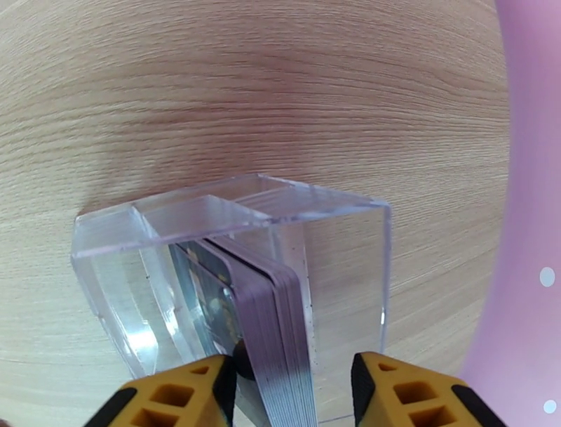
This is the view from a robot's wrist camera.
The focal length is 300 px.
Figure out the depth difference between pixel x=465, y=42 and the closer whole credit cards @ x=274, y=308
76 mm
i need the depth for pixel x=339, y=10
119 mm
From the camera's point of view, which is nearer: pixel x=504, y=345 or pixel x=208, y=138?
Pixel x=208, y=138
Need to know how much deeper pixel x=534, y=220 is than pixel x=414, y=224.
61 mm
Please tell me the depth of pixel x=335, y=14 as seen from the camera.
119 mm
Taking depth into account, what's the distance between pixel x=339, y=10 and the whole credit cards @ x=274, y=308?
139 mm
